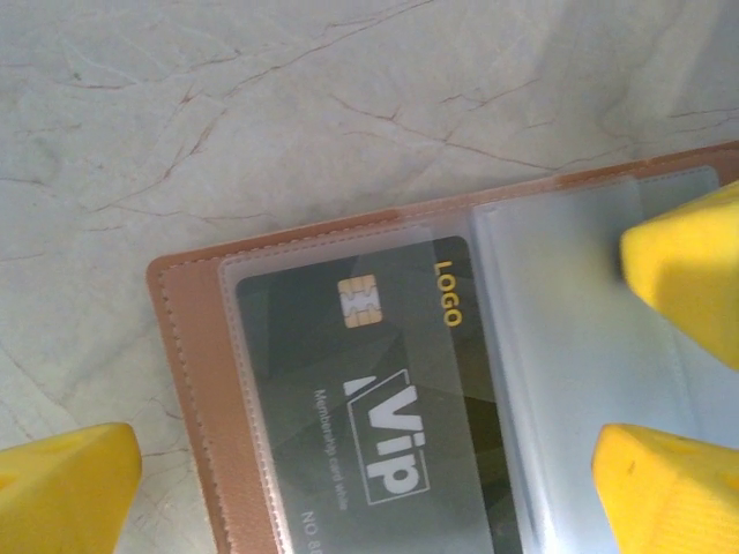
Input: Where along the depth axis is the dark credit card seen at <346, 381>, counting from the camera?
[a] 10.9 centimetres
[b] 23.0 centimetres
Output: [a] 10.9 centimetres
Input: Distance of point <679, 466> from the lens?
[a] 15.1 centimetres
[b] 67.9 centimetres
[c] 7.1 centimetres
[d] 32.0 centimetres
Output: [c] 7.1 centimetres
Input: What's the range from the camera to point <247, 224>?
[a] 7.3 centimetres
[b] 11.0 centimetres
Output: [b] 11.0 centimetres
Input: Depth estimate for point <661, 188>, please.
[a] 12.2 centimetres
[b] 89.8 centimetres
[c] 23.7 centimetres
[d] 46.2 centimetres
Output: [a] 12.2 centimetres
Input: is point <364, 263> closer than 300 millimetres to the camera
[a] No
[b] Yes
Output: [b] Yes
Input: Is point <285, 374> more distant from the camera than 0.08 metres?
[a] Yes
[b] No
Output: [a] Yes
